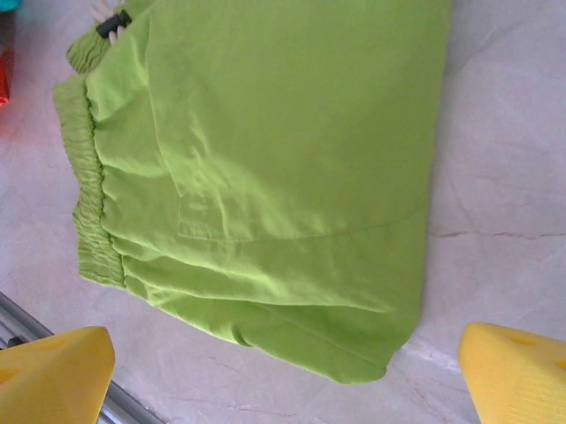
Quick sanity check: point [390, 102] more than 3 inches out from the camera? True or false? true
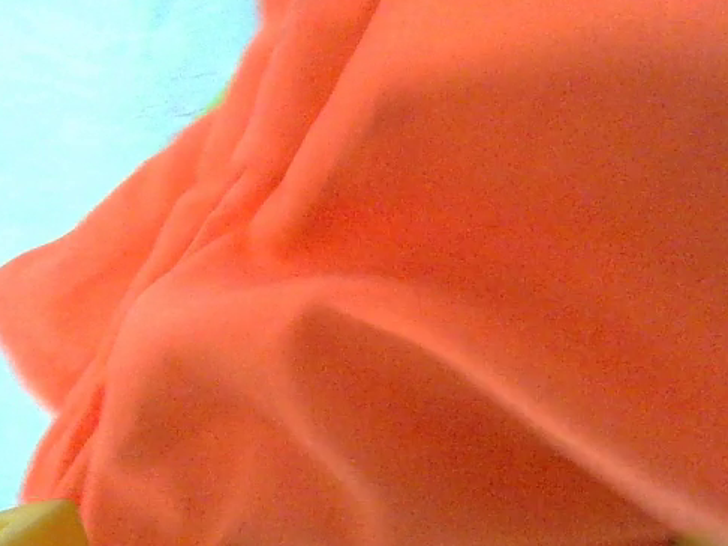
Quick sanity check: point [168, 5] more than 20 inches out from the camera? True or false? false
